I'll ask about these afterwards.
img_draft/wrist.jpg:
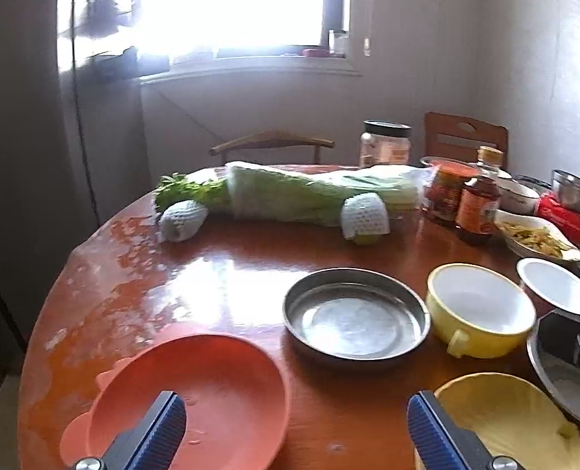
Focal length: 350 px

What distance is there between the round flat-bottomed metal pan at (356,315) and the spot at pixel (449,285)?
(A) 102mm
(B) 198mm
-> A
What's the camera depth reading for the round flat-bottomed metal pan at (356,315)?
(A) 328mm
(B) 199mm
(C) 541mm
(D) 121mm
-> A
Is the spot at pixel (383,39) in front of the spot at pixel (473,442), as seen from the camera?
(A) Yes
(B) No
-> B
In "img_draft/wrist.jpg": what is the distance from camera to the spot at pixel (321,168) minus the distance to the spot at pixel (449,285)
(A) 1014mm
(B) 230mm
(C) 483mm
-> C
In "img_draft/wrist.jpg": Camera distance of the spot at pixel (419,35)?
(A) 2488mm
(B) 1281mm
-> B
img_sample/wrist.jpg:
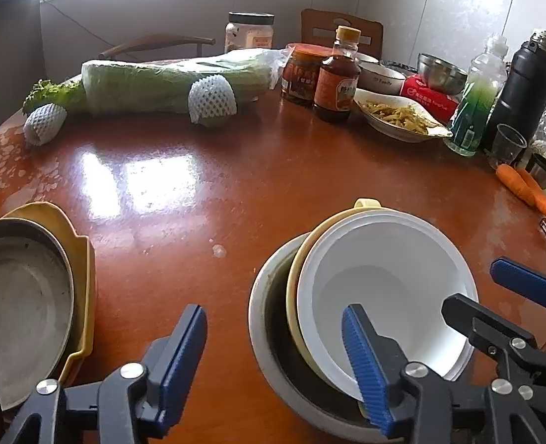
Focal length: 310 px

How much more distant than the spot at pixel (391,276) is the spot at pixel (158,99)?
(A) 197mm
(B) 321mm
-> A
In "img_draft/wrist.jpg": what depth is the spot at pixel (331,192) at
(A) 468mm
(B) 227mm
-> A
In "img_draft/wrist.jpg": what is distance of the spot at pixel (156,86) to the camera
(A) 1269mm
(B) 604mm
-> A
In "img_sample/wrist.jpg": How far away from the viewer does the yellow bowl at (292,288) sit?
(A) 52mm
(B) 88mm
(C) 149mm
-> C
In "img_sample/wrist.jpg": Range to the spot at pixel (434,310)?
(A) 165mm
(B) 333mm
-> A
